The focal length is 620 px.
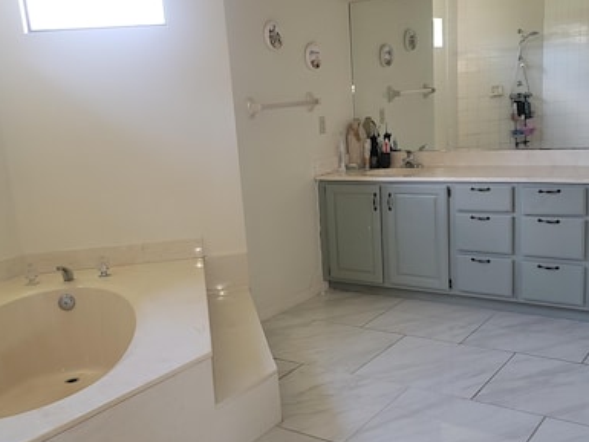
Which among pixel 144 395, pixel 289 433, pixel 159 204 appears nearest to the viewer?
pixel 144 395

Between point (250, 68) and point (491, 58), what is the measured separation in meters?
1.60

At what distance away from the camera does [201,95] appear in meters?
3.45

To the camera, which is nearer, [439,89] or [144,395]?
[144,395]

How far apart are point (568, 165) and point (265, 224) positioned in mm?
1908

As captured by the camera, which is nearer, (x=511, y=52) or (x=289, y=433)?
(x=289, y=433)

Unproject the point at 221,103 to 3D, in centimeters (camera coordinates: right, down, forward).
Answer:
(-41, -66, 348)

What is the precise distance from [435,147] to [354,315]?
1.36m

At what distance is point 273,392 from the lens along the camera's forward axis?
2552 mm

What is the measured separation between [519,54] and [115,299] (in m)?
2.86

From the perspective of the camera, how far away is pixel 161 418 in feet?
6.80

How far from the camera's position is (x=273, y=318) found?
3904 mm

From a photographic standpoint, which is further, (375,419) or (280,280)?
(280,280)

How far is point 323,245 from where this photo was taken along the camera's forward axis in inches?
171

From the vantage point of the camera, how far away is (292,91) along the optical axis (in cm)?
400

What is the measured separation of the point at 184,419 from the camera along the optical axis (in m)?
2.16

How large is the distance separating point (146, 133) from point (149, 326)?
4.28 ft

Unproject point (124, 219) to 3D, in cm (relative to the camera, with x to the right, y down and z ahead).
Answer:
(-96, -1, 347)

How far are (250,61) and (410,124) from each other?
1.39 m

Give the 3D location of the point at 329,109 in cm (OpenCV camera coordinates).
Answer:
(24, -78, 436)

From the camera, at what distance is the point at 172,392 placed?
2112 millimetres

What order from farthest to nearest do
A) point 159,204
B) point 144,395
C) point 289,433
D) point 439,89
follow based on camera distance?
1. point 439,89
2. point 159,204
3. point 289,433
4. point 144,395

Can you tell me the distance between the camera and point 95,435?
6.10ft
